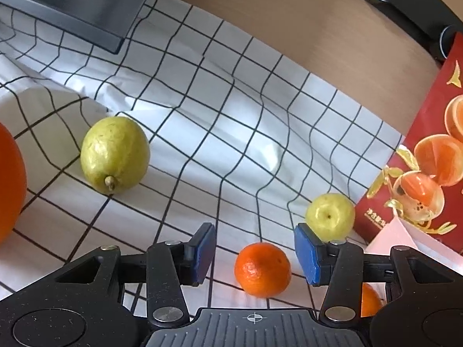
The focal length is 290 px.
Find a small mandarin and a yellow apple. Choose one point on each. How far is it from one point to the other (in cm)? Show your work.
Small mandarin: at (263, 269), depth ≈ 19.2 cm
Yellow apple: at (330, 216), depth ≈ 31.4 cm
Difference in the image plane ≈ 8.0 cm
Depth difference = 31.4 - 19.2 = 12.2 cm
Straight-line distance = √(difference in the image plane² + depth difference²) = √(8.0² + 12.2²) = 14.6 cm
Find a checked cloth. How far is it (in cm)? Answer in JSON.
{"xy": [237, 104], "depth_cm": 34.5}
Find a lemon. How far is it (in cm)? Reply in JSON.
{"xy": [114, 153], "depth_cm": 19.1}
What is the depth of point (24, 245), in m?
0.13
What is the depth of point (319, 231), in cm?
31.5
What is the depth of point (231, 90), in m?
0.34
